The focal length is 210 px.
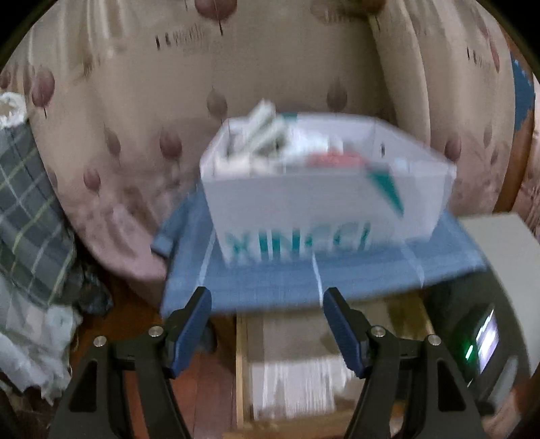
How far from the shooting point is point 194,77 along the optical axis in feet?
1.205

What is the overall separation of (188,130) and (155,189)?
180 millimetres

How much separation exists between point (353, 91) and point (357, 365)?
21.21 inches

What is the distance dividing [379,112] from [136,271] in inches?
32.97

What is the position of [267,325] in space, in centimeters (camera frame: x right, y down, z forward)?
(0.2, 19.1, 39.8)

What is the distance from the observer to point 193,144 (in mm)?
493

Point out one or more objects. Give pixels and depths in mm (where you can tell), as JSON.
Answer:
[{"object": "white box", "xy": [304, 209], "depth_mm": 192}, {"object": "lit screen", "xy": [486, 341]}, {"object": "blue checked cloth", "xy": [270, 280], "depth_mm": 211}]

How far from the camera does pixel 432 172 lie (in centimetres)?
16.1

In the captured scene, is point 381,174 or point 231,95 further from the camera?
point 231,95

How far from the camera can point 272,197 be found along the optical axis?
0.597ft

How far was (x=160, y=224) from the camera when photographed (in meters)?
0.550

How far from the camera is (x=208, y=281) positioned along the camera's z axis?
0.218 m

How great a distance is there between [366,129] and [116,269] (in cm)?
78.8

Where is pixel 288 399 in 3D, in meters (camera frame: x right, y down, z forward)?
(0.039, 0.301, 0.281)

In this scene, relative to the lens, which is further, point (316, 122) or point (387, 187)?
point (316, 122)

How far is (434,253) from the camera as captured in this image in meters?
0.212

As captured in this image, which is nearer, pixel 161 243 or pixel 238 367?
pixel 238 367

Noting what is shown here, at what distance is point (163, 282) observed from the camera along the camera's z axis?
21.86 inches
